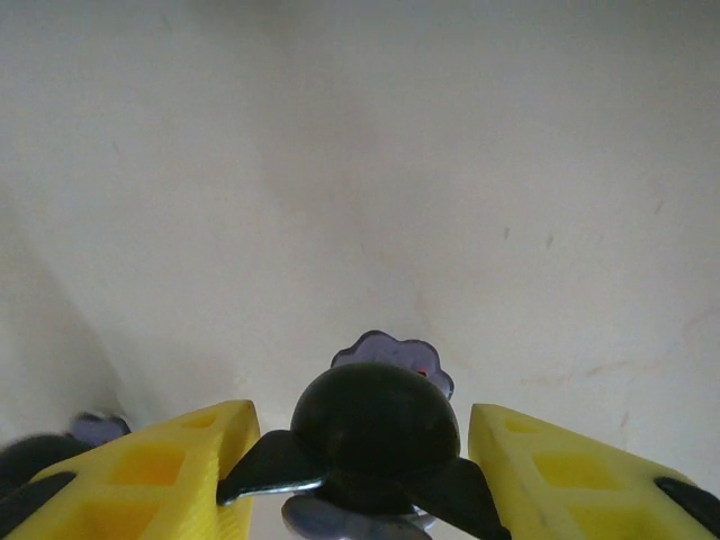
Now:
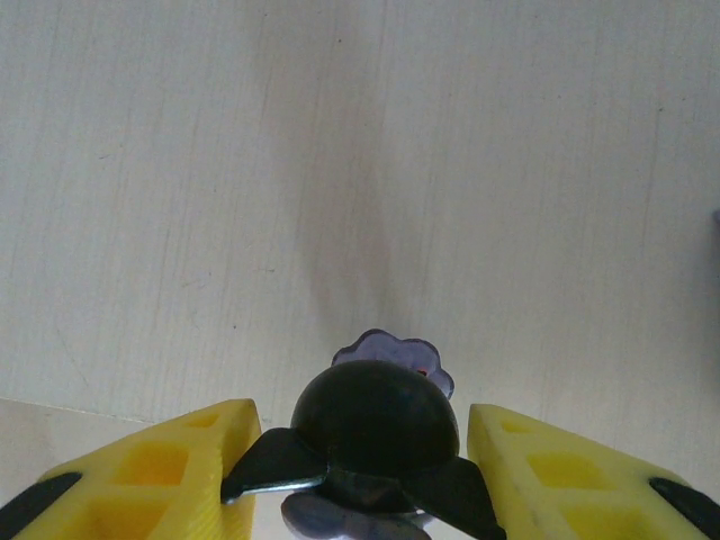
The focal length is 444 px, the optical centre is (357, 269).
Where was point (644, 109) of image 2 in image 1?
out of view
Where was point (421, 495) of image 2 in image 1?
on the gripper
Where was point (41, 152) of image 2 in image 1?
out of view
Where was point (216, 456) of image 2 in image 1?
on the gripper
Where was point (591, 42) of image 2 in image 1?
out of view
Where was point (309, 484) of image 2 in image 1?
moved
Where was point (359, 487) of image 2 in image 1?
moved
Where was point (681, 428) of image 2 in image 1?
out of view
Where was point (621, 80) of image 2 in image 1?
out of view
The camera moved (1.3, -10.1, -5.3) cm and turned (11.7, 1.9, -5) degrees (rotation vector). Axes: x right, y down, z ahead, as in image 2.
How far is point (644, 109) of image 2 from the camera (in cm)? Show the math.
Match in image 1: out of view, so can't triangulate
Depth ≈ 13.4 cm
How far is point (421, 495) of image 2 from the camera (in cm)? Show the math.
Match in image 1: it moves with the camera, so can't triangulate
Depth ≈ 7.2 cm
